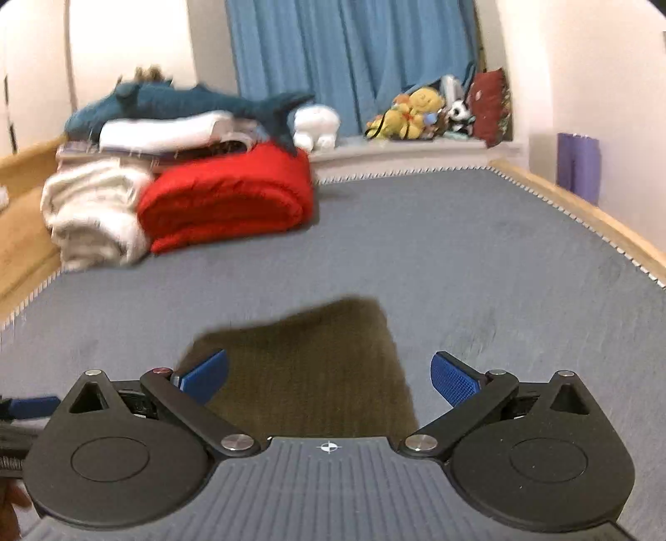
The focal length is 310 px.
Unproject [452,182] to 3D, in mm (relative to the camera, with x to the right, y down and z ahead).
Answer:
(499, -426, 1189)

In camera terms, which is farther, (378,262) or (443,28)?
(443,28)

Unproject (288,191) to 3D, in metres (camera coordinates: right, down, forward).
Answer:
(-0.135, -0.272, 0.879)

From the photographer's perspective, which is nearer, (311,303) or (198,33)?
(311,303)

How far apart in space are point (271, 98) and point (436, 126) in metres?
0.905

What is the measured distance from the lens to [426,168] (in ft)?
4.415

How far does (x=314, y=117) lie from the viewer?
1.304 m

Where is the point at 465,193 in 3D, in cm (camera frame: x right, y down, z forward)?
(49.1, -33.5, 104.8)

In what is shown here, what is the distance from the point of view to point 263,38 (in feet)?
5.044

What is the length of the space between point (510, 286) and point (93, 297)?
3.849 ft

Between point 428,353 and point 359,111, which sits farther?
point 359,111

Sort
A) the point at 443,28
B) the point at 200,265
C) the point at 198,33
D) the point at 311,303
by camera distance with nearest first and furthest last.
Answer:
the point at 311,303 < the point at 200,265 < the point at 198,33 < the point at 443,28

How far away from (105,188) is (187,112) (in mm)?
415

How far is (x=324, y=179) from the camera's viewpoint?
139.4 cm

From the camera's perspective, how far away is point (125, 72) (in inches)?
40.87

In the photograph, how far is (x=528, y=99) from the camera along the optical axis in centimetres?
109.6

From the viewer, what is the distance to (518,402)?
0.243ft

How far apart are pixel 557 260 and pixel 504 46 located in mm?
1198

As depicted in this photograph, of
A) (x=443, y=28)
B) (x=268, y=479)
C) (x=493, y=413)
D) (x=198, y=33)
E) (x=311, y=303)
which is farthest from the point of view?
(x=443, y=28)

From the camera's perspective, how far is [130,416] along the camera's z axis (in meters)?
0.058

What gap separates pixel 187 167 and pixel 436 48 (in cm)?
178.6

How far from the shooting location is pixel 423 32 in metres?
1.503

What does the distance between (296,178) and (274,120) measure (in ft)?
0.750
